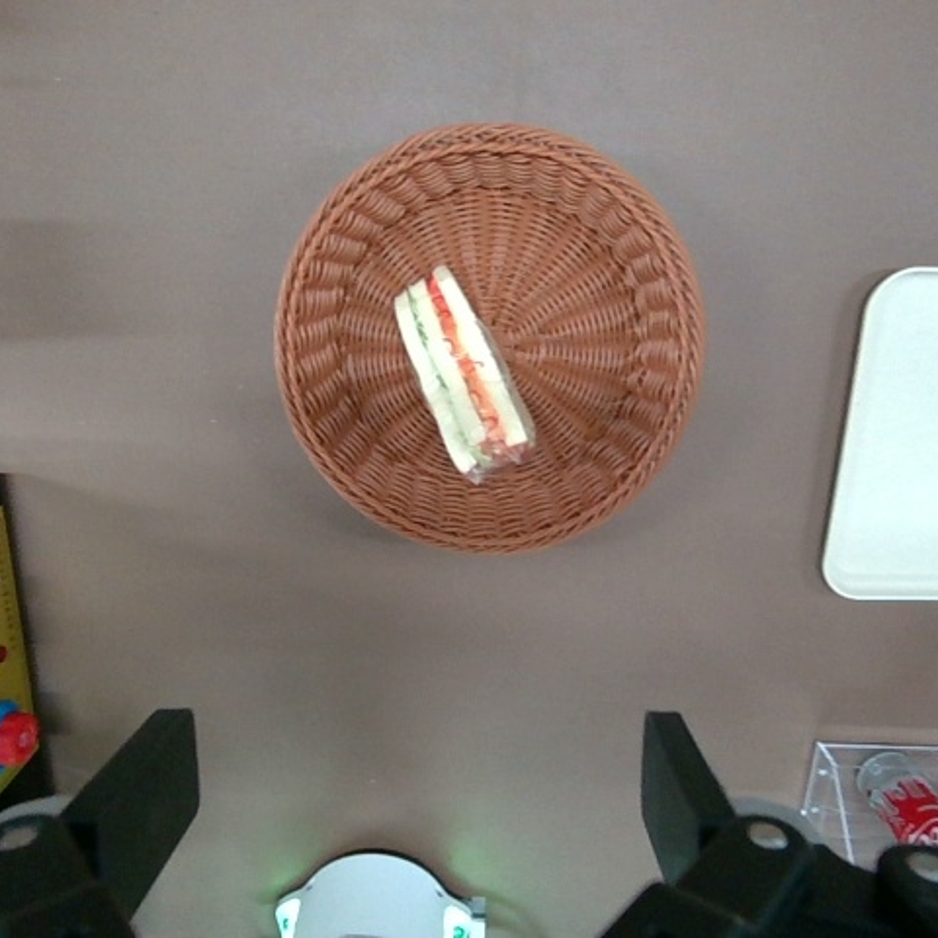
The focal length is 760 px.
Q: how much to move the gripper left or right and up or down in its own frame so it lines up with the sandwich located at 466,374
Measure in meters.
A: You'd move 0.004 meters right and 0.065 meters up.
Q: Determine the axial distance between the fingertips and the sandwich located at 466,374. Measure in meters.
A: I'd say 0.338 meters.
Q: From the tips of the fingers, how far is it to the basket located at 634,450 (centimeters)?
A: About 41.4 centimeters.
